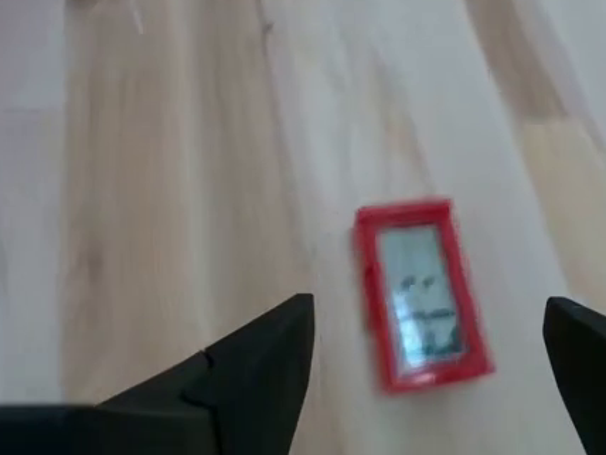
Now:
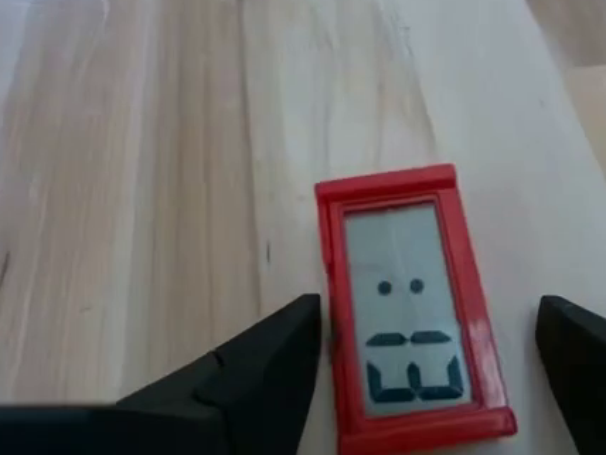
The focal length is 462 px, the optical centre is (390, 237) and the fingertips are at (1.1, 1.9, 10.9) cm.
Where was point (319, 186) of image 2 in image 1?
[360, 211]
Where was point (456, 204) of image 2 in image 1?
[450, 226]
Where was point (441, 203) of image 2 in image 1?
[440, 225]
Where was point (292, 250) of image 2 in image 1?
[328, 252]
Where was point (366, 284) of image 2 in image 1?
[396, 279]
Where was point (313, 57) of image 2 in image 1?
[331, 95]
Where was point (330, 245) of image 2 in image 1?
[371, 253]
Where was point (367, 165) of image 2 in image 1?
[380, 189]
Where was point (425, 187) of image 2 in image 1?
[430, 214]
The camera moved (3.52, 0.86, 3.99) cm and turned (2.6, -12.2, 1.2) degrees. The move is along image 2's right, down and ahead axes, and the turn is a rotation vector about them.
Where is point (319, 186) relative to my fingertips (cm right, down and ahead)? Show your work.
In image 1: (360, 211)
Lens distortion: small
Without the rotation = (360, 211) rotated by (-2.6, 12.2, -1.2) degrees = (459, 232)
Shift in x = 459 - 319 = 140 px
Pixels from centre = 459 - 390 = 69 px
Depth = (focal length · move right - pixels from centre · move ahead) / shift = (462 · 3.52 - 69 · 3.99) / 140 = (1626.24 - 275.31) / 140 = 1350.93 / 140 = 9.6 cm
Right of the camera = (x - centre x) · depth / focal length = (319 - 390) · 9.6 / 462 = -1.5 cm
Down from the camera = (y - centre y) · depth / focal length = (186 - 237) · 9.6 / 462 = -1.1 cm
Offset = (right, down, depth) - fingertips = (-1.5, -1.1, 9.6) - (1.1, 1.9, 10.9) = (-2.6, -3.0, -1.3) cm
Between the fingers? no
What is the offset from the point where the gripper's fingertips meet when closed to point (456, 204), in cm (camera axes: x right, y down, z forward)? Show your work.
In image 1: (450, 226)
Lens distortion: small
Without the rotation = (450, 226) rotated by (-2.6, 12.2, -1.2) degrees = (554, 245)
Shift in x = 554 - 456 = 98 px
Pixels from centre = 554 - 390 = 164 px
Depth = (focal length · move right - pixels from centre · move ahead) / shift = (462 · 3.52 - 164 · 3.99) / 98 = (1626.24 - 654.36) / 98 = 971.88 / 98 = 9.9 cm
Right of the camera = (x - centre x) · depth / focal length = (456 - 390) · 9.9 / 462 = 1.4 cm
Down from the camera = (y - centre y) · depth / focal length = (204 - 237) · 9.9 / 462 = -0.7 cm
Offset = (right, down, depth) - fingertips = (1.4, -0.7, 9.9) - (1.1, 1.9, 10.9) = (0.3, -2.6, -1.0) cm
Between the fingers? no
